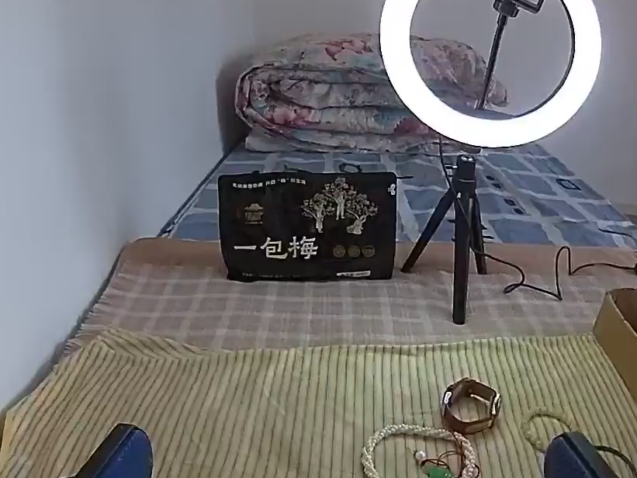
Moving the gold watch which way, right or left, would make it less off-centre in the picture?
=> left
Viewed in portrait after a clockwise quarter-turn, does the gold watch lie toward the top or bottom?
=> bottom
